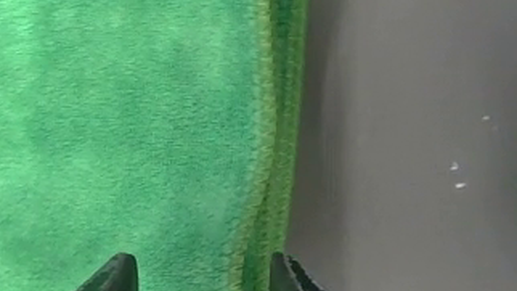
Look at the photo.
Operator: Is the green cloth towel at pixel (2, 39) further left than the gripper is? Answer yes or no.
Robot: Yes
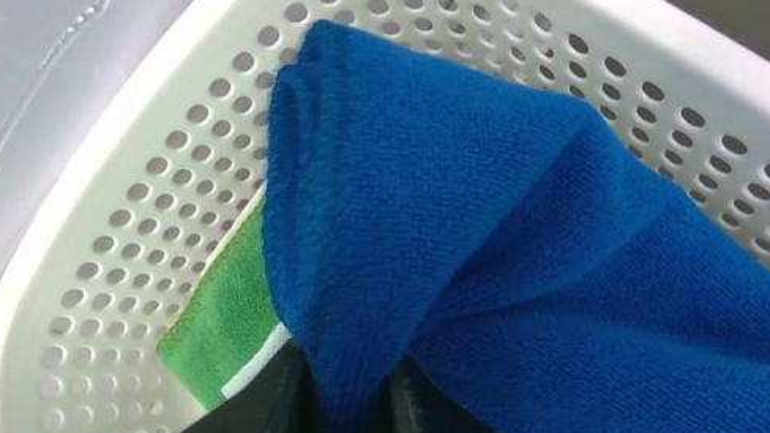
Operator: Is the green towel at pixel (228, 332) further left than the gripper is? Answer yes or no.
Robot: Yes
